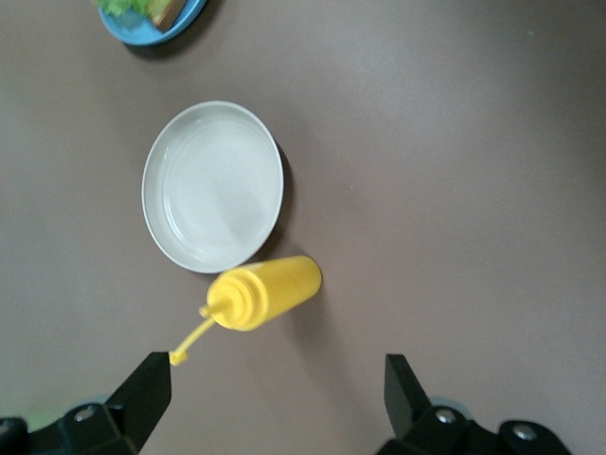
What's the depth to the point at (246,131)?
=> 426 mm
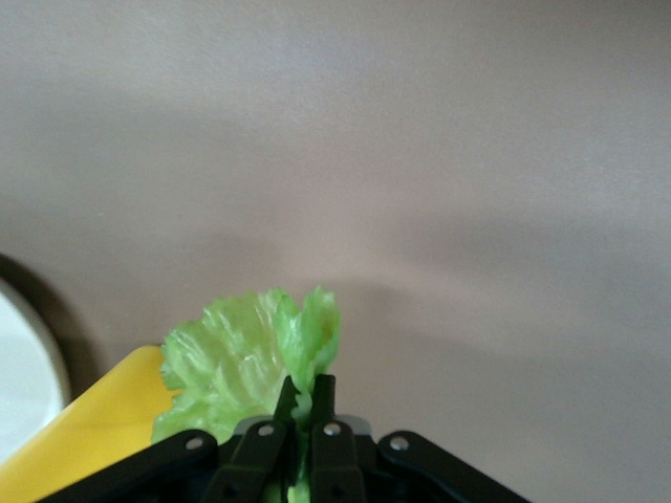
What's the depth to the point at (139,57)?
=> 220 mm
